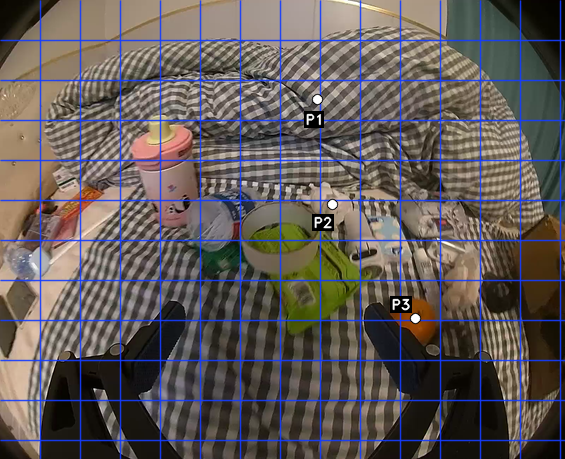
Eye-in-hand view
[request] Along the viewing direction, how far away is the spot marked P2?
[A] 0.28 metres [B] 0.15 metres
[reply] A
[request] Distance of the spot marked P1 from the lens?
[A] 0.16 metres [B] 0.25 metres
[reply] B
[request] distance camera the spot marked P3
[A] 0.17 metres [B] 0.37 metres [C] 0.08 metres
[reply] A
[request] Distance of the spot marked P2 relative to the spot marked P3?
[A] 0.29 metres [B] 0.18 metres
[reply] B
